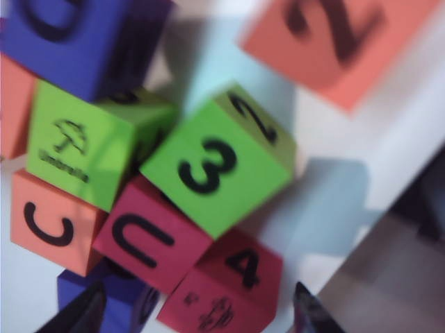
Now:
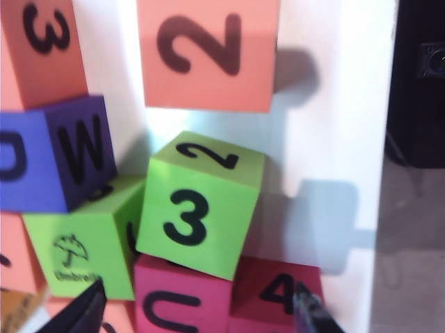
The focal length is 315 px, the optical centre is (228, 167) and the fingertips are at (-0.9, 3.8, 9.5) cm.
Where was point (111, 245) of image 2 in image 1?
[115, 154]
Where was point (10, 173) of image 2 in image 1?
[52, 31]
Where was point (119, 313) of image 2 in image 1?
[87, 217]
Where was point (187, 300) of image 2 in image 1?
[162, 236]
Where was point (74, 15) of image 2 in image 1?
out of view
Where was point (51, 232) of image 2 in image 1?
[59, 111]
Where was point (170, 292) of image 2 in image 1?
[149, 222]
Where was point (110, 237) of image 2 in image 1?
[119, 146]
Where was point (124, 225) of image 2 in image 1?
[136, 141]
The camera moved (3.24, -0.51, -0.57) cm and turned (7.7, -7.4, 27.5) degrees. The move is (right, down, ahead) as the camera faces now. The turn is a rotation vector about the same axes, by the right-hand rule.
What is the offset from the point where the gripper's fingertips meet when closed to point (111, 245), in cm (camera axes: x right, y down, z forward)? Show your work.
Match in image 1: (115, 154)
Lens distortion: small
With the camera's turn undone = (115, 154) rotated by (-7.7, 7.4, -27.5) degrees = (173, 238)
Shift in x = 173 − 111 = 62 px
Pixels from centre = 173 − 228 = -55 px
Depth = (focal length × move right − pixels from centre × move ahead) / shift = (315 × 3.24 − (-55) × (-0.57)) / 62 = (1020.6 − 31.35) / 62 = 989.25 / 62 = 16.0 cm
Right of the camera = (x − centre x) × depth / focal length = (111 − 228) × 16.0 / 315 = -5.9 cm
Down from the camera = (y − centre y) × depth / focal length = (245 − 167) × 16.0 / 315 = 4.0 cm
Offset = (right, down, depth) − fingertips = (-5.9, 4.0, 16.0) − (-0.9, 3.8, 9.5) = (-5.0, 0.2, 6.5) cm
Between the fingers? no
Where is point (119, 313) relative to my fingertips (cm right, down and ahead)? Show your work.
Match in image 1: (87, 217)
Lens distortion: small
With the camera's turn undone = (87, 217) rotated by (-7.7, 7.4, -27.5) degrees = (175, 308)
Shift in x = 175 − 119 = 56 px
Pixels from centre = 175 − 228 = -53 px
Depth = (focal length × move right − pixels from centre × move ahead) / shift = (315 × 3.24 − (-53) × (-0.57)) / 56 = (1020.6 − 30.21) / 56 = 990.39 / 56 = 17.7 cm
Right of the camera = (x − centre x) × depth / focal length = (119 − 228) × 17.7 / 315 = -6.1 cm
Down from the camera = (y − centre y) × depth / focal length = (313 − 167) × 17.7 / 315 = 8.2 cm
Offset = (right, down, depth) − fingertips = (-6.1, 8.2, 17.7) − (-0.9, 3.8, 9.5) = (-5.2, 4.4, 8.2) cm
Between the fingers? no
